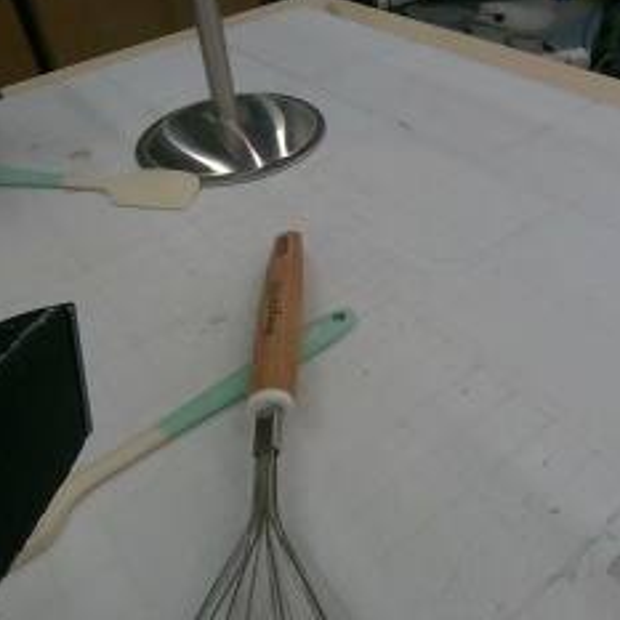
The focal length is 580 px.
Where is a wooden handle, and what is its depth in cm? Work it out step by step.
Pixel: (280, 302)
Edge pixels: (260, 311), (302, 315)
Span in pixels = √((302 − 260)² + (315 − 311)²) = 42 px
True span ≈ 1.9 cm
Distance = focal length × true span / span in pixels = 580 × 1.9 / 42 = 26.2 cm
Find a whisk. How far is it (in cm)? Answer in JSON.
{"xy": [262, 589], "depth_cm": 19.7}
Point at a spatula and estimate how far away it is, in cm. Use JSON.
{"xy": [147, 187], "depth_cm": 40.4}
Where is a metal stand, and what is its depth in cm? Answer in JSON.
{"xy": [238, 137], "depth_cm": 42.9}
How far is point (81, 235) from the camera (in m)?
0.371
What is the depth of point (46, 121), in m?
0.513
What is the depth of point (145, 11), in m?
1.730
